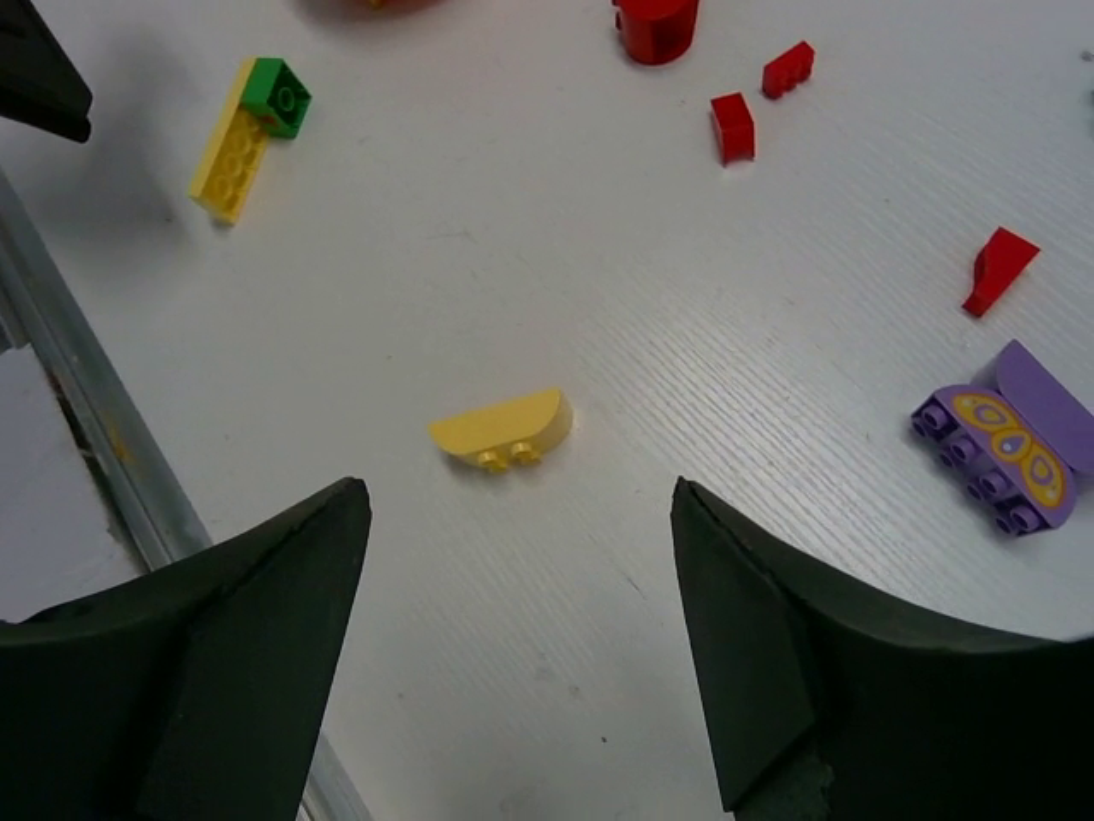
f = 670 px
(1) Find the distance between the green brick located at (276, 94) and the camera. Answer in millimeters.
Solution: Around 395 millimeters.
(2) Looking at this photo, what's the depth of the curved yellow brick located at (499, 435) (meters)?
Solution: Looks like 0.297 meters.
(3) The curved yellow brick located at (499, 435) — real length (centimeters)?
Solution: About 5.8 centimeters.
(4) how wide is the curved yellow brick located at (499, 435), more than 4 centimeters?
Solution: no
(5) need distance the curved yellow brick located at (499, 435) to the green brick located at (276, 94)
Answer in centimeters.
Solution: Roughly 26.3 centimeters.
